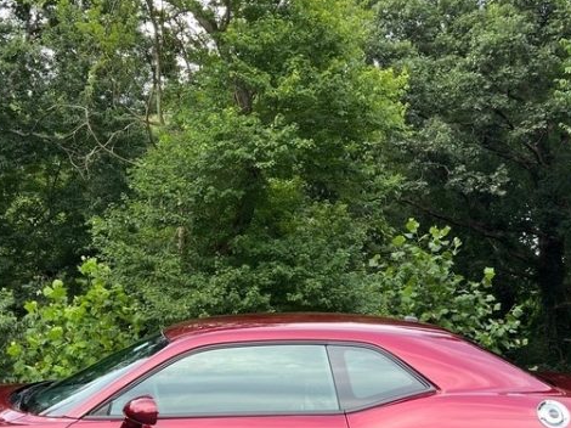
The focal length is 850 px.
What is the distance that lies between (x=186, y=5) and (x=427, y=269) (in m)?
7.12

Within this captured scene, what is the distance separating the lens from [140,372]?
156 inches

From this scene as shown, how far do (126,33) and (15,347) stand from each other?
10.7m

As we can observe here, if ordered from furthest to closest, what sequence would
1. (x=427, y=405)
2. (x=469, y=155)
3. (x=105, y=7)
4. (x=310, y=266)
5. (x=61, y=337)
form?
(x=469, y=155) → (x=105, y=7) → (x=310, y=266) → (x=61, y=337) → (x=427, y=405)

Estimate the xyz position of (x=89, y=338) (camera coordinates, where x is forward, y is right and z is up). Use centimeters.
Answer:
(1159, -271, -172)

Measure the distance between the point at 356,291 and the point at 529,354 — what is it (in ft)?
46.5

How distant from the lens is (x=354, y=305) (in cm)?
1295

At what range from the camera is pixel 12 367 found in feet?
36.4

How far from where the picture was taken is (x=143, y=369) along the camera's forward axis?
397 centimetres

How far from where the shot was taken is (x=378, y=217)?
52.8 feet

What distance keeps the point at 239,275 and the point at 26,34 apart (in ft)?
38.1

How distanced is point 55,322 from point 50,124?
11545mm

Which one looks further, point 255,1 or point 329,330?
point 255,1

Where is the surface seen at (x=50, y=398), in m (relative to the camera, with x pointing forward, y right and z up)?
(4.16, -1.17, -0.92)

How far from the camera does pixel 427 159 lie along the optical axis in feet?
76.0

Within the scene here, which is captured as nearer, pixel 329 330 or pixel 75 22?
pixel 329 330

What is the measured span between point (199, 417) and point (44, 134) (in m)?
19.3

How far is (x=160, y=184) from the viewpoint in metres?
14.0

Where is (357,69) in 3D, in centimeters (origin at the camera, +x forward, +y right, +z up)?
(1407, 117, 234)

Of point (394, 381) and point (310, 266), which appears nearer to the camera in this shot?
point (394, 381)

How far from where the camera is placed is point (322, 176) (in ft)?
45.8

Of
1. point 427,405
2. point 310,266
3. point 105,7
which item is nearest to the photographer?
point 427,405

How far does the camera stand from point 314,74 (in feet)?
43.6
